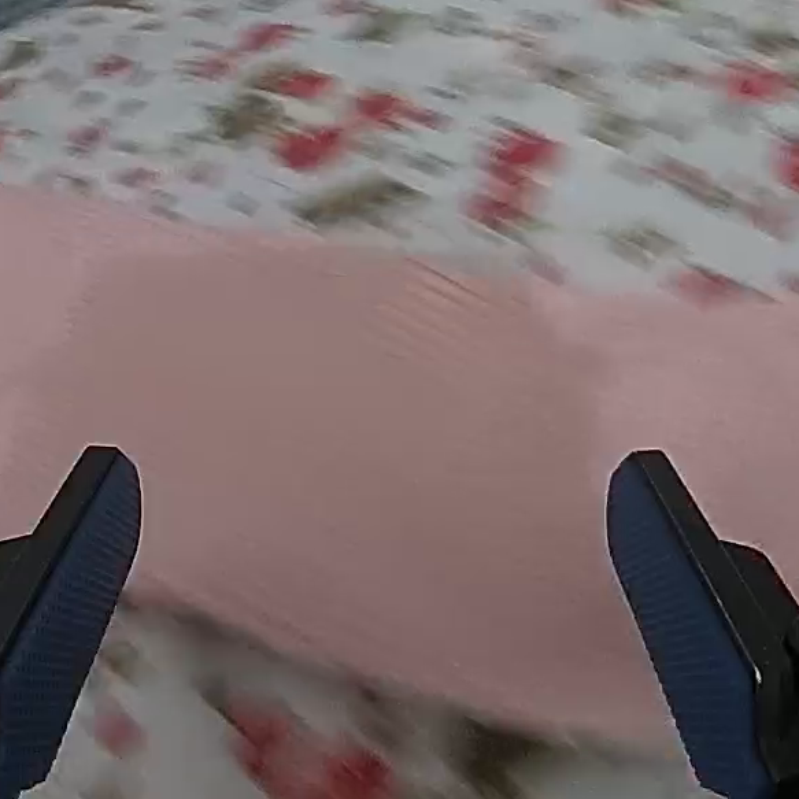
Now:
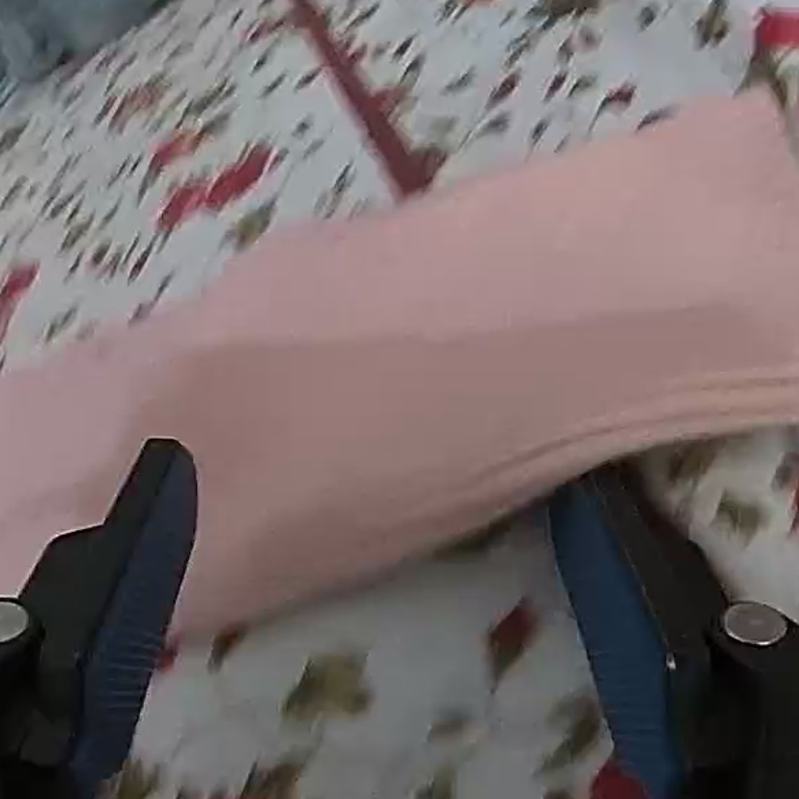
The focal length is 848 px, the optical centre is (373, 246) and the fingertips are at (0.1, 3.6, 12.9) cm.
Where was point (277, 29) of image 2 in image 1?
out of view
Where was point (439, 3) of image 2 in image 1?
out of view
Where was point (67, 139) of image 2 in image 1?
out of view
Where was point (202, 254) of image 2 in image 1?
out of view
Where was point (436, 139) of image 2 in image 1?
out of view
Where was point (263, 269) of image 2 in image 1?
out of view
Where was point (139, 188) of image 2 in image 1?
[712, 109]
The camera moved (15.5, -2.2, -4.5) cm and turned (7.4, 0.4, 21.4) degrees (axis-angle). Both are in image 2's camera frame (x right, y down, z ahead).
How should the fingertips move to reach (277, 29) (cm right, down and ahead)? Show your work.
Match in image 1: out of view, so can't triangulate
Depth: about 31.2 cm
Right of the camera: about -3.6 cm
Down from the camera: about -8.2 cm
Offset = (right, down, depth) - fingertips = (-3.6, -8.2, 31.2) - (0.1, 3.6, 12.9) = (-3.7, -11.8, 18.3) cm
Between the fingers? no
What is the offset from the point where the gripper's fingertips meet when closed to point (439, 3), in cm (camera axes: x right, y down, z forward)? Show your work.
Match in image 1: out of view, so can't triangulate
Depth: about 26.4 cm
Right of the camera: about 2.1 cm
Down from the camera: about -7.8 cm
Offset = (right, down, depth) - fingertips = (2.1, -7.8, 26.4) - (0.1, 3.6, 12.9) = (2.0, -11.4, 13.5) cm
Between the fingers? no
